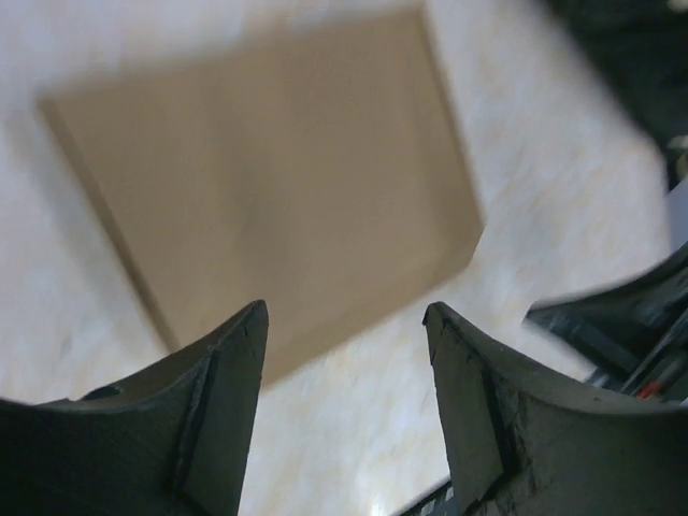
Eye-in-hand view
**For the log: distance between the paper box at pixel (281, 194) and the surface at (599, 373)?
[a] 5.9 inches [b] 10.5 inches**
b

**Would you say the paper box at pixel (281, 194) sits under 5 inches away from the camera?
[a] No [b] Yes**
a

**Which is closer to where the photo was taken from, the surface at (665, 273) or the surface at (353, 102)?
[a] the surface at (665, 273) [b] the surface at (353, 102)**
a

**What's the depth to the surface at (599, 373)?
[a] 11.6 inches [b] 22.8 inches**
a

**From the camera, how far is the surface at (190, 213)?
[a] 24.9 inches [b] 11.7 inches**
b

**Depth of the surface at (43, 307) from the viewer?
[a] 4.3 inches [b] 10.3 inches [c] 6.7 inches**
b

**Measure the surface at (353, 102) to the surface at (43, 307), straight line.
[a] 10.6 inches [b] 6.7 inches [c] 4.2 inches**
a

**What distance separates the surface at (28, 23) from the camera?
[a] 9.7 inches [b] 6.2 inches [c] 3.9 inches [d] 15.3 inches**
a

